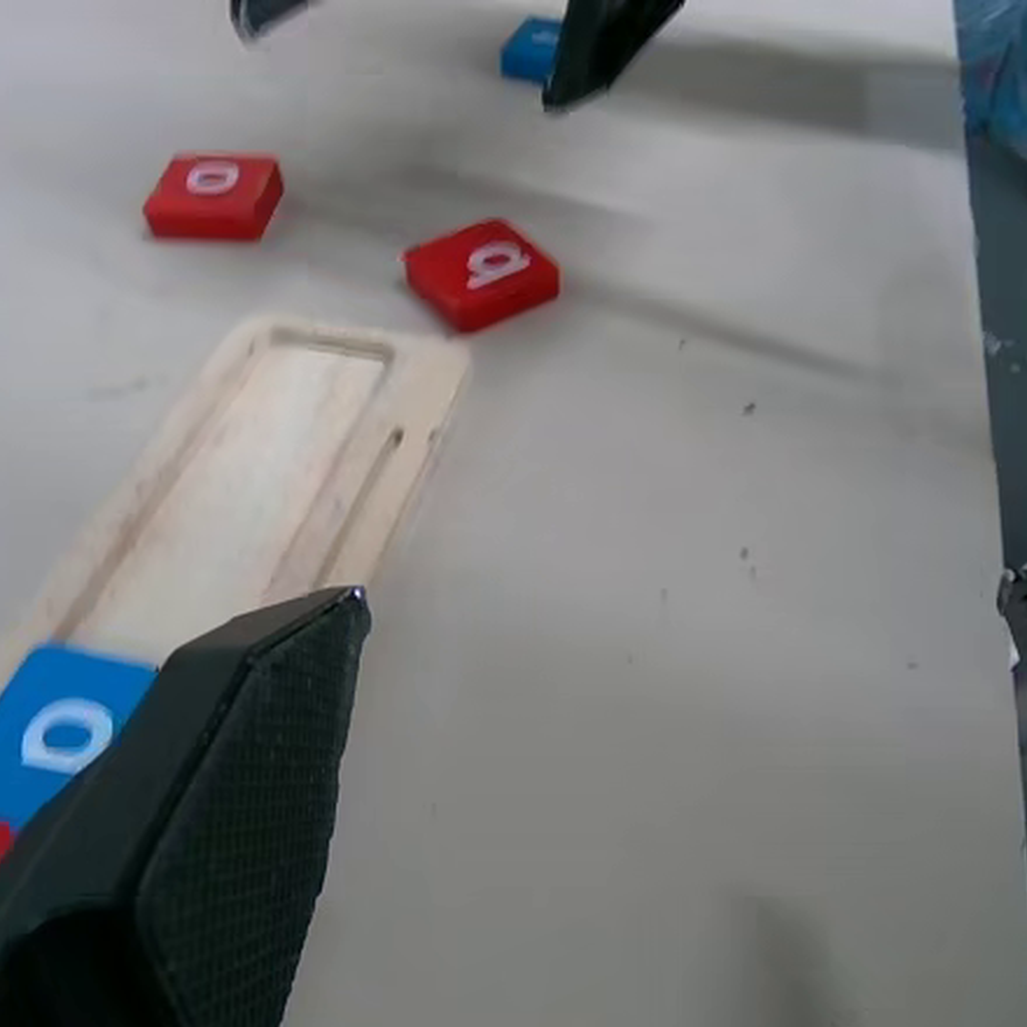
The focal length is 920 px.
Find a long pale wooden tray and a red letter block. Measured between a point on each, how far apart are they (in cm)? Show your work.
Long pale wooden tray: at (271, 488), depth ≈ 19.2 cm
Red letter block: at (479, 274), depth ≈ 23.2 cm
Difference in the image plane ≈ 6.9 cm
Depth difference = 23.2 − 19.2 = 4.0 cm
Total distance = √(difference in the image plane² + depth difference²) = √(6.9² + 4.0²) = 8.0 cm
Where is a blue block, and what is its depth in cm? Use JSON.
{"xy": [64, 706], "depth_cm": 15.0}
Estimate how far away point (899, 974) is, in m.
0.138
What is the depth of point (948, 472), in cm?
20.8
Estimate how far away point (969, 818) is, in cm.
15.5
